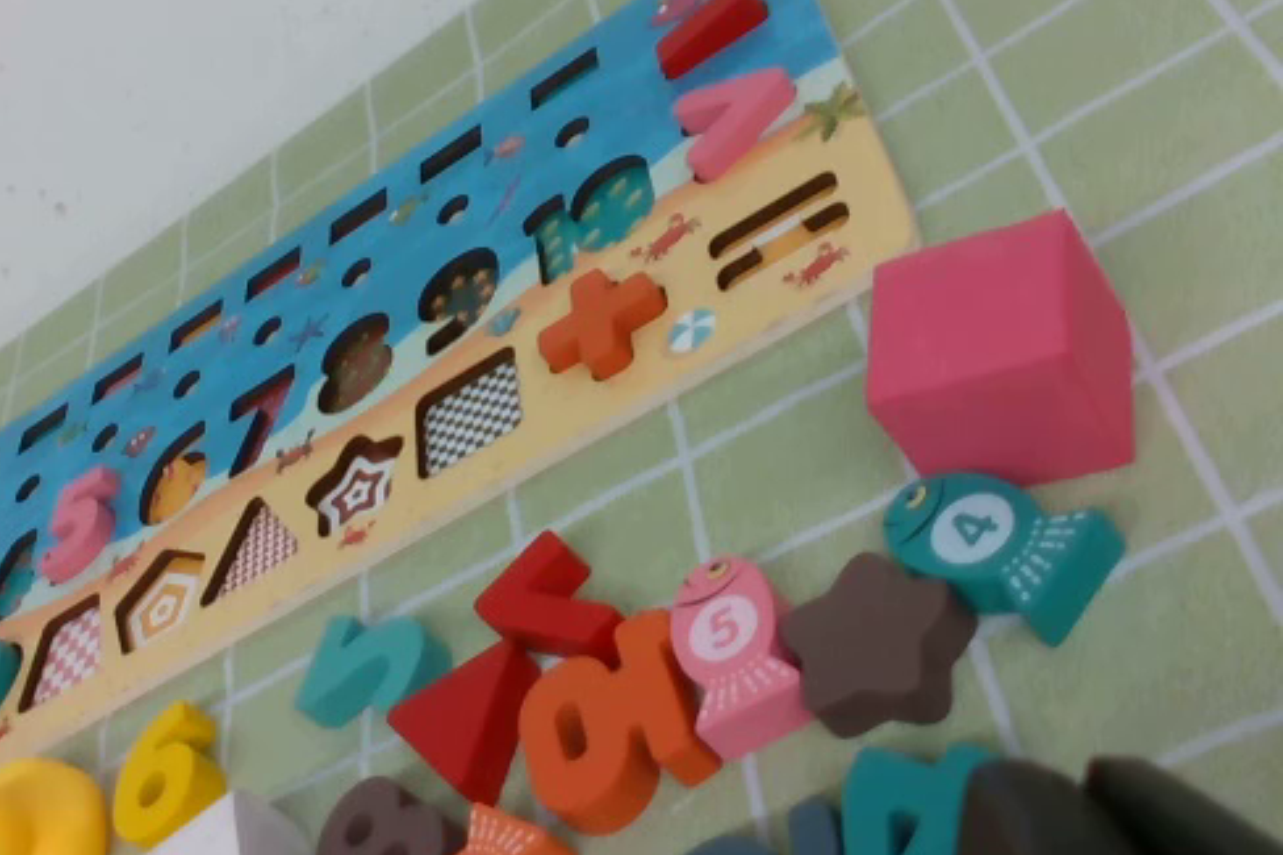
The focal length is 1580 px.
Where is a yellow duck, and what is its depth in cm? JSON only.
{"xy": [11, 848], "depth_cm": 41.7}
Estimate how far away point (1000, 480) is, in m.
0.32
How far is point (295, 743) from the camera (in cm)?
41.4
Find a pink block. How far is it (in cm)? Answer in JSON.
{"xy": [1000, 335], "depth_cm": 29.8}
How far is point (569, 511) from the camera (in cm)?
40.0
